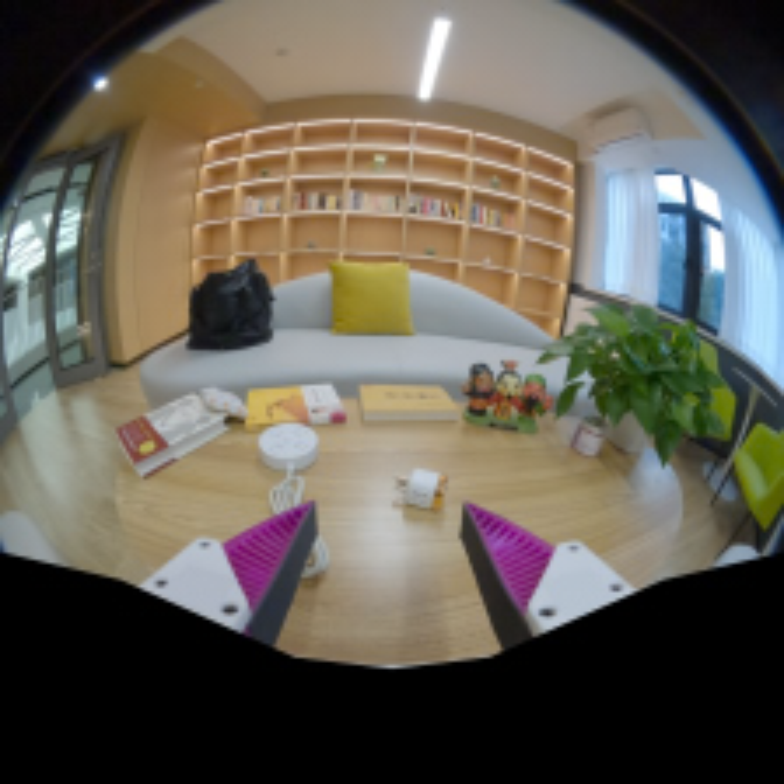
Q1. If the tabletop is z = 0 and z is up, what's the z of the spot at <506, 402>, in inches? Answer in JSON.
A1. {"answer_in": 1.9}

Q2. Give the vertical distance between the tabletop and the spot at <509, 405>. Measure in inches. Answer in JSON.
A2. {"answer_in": 1.6}

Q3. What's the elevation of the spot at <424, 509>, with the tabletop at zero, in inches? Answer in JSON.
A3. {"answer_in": 0.0}

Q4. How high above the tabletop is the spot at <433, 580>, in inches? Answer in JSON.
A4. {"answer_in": 0.0}

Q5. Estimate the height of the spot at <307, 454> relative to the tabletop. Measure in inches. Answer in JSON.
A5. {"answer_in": 0.9}

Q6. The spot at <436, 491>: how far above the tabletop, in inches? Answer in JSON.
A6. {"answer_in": 1.2}

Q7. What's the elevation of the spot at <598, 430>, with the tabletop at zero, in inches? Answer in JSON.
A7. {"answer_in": 2.4}

